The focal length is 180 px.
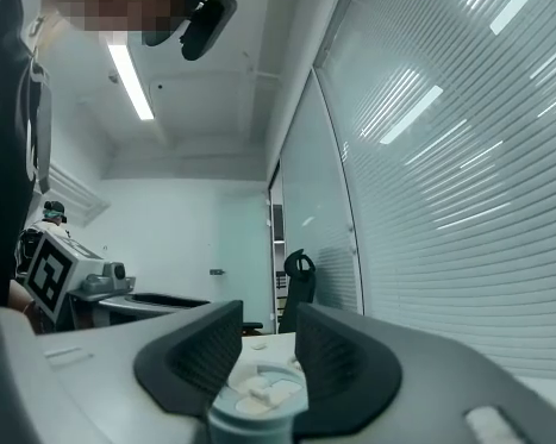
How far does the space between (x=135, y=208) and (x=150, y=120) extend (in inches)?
59.64

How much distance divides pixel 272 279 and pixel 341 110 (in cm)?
229.1

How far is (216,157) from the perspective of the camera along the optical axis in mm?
2966

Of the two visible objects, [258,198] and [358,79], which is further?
[258,198]

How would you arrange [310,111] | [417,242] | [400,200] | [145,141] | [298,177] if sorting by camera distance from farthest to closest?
[145,141] > [298,177] > [310,111] > [400,200] > [417,242]

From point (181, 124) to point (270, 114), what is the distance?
1.581 meters

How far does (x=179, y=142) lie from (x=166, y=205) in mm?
1294

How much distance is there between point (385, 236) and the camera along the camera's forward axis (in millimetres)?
587

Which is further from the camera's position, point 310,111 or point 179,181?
point 179,181

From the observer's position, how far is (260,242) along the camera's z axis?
268.3 centimetres

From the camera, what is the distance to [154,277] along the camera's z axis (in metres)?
2.242

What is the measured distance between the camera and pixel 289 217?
1.692 m

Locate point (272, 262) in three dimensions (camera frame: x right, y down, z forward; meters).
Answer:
(-0.086, 0.604, 2.632)

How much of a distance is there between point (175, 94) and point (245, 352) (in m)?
3.154

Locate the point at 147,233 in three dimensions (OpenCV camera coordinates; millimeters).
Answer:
(-2020, 191, 2386)

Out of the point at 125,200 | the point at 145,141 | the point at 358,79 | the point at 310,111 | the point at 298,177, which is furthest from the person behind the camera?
the point at 145,141

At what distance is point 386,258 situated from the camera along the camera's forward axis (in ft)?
1.892

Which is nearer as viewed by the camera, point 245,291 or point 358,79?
point 358,79

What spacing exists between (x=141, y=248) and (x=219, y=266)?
50.25 inches

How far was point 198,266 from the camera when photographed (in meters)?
2.416

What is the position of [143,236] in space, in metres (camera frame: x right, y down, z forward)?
(-2.074, 0.229, 2.364)

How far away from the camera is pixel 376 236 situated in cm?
62.7

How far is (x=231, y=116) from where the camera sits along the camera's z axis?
2706 mm
